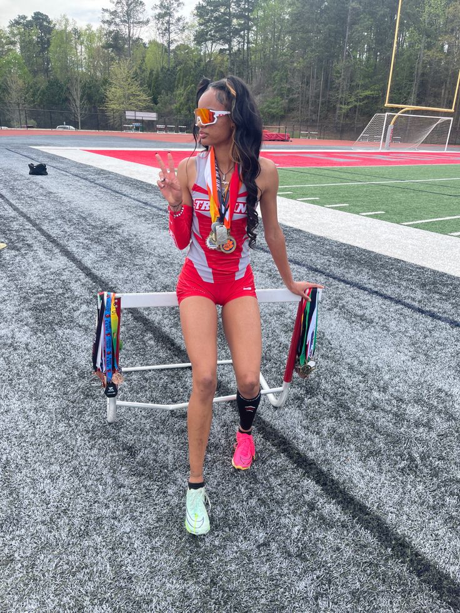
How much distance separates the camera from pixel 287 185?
37.7 ft

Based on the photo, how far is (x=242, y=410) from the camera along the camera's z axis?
2264 mm

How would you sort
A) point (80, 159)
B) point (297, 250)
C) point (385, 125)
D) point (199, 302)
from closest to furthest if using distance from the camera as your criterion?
point (199, 302)
point (297, 250)
point (80, 159)
point (385, 125)

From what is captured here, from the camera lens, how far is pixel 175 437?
2.49 metres

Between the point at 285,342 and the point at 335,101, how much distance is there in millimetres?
63372

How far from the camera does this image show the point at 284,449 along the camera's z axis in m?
2.42

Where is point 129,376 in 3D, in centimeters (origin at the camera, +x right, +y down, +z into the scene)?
(-66, 46, 304)

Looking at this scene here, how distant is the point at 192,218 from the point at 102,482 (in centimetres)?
138

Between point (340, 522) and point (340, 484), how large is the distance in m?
0.23

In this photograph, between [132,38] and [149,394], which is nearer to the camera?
[149,394]

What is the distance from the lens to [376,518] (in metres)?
2.01

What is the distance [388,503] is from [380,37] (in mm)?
67352

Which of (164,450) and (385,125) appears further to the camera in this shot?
(385,125)

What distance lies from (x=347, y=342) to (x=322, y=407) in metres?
0.95

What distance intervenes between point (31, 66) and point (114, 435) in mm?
85093

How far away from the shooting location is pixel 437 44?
52062mm

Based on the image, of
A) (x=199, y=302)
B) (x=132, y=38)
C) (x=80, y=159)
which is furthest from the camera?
(x=132, y=38)

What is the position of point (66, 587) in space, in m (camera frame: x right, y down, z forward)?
(-0.58, 1.00, 1.65)

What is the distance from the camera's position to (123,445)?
2.39 m

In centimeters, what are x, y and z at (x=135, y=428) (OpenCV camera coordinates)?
(-52, 67, 255)

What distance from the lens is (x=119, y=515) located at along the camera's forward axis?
1.97 metres

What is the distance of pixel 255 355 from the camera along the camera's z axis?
2.22 meters

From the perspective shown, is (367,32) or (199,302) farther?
(367,32)
